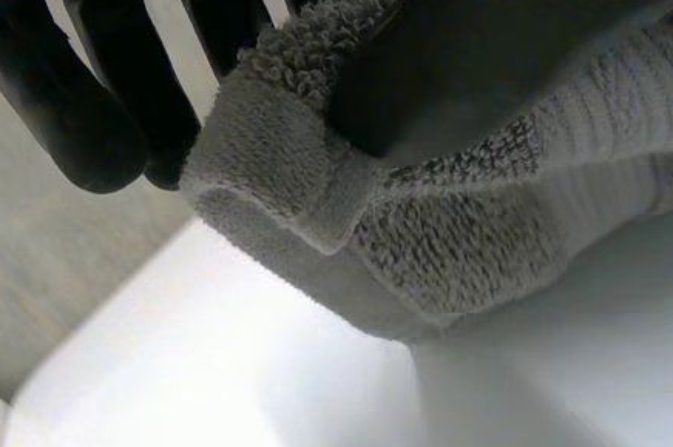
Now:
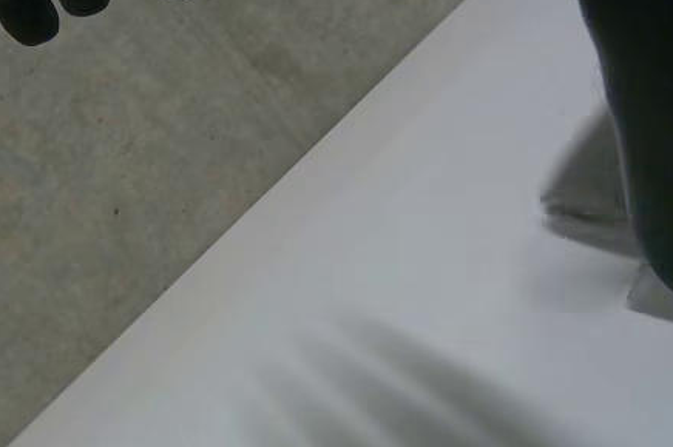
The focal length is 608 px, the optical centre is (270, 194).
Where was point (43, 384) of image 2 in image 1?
[112, 269]
